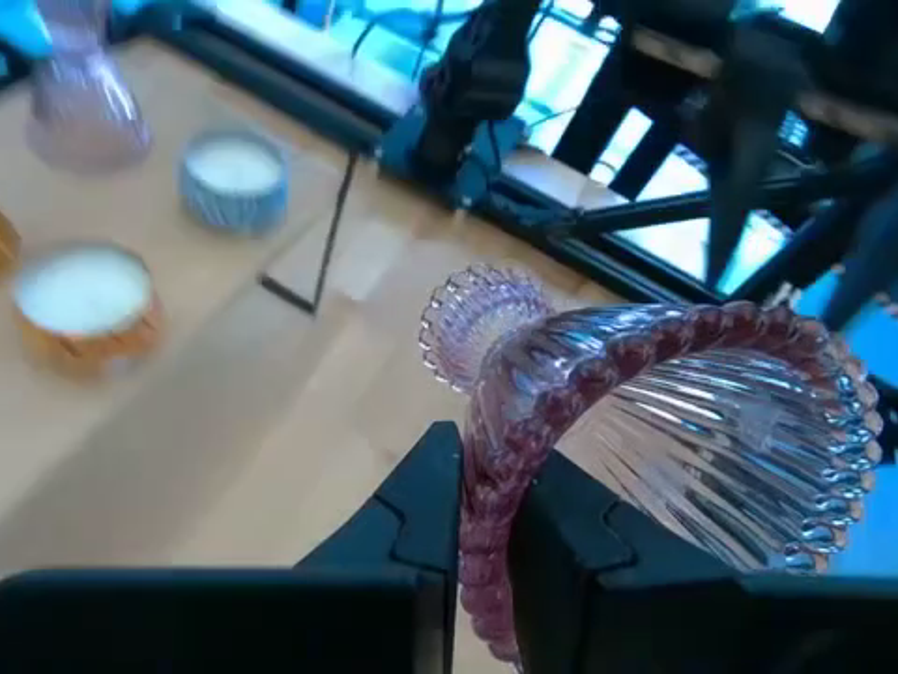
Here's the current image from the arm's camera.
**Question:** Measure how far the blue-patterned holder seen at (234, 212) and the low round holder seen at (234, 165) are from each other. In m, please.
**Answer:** About 0.035 metres, straight-line.

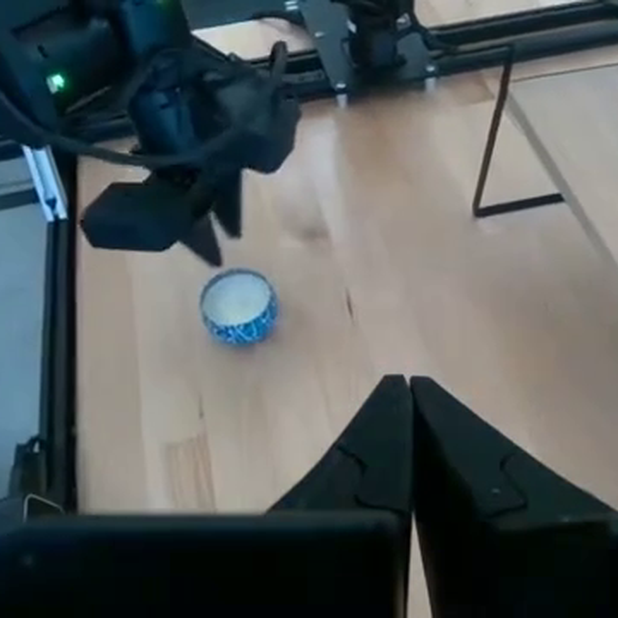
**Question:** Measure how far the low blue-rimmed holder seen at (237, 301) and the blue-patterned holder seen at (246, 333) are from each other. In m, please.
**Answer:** About 0.028 metres, straight-line.

